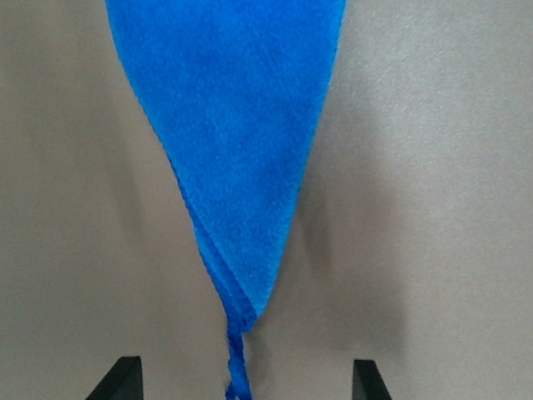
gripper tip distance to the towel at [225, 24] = 0.131 m
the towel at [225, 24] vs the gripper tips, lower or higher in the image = higher
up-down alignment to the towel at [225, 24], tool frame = up 0.130 m
